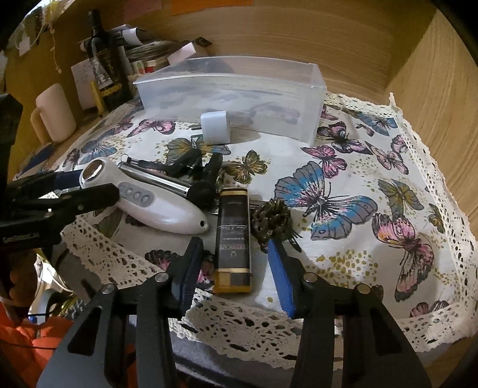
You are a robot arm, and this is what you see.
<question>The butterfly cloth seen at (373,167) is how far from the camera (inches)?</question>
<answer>6.8 in</answer>
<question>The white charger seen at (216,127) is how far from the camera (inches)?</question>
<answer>7.3 in</answer>
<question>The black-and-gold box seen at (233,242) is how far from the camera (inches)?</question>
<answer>4.5 in</answer>
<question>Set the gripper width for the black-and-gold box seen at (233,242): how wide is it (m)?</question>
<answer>0.022 m</answer>
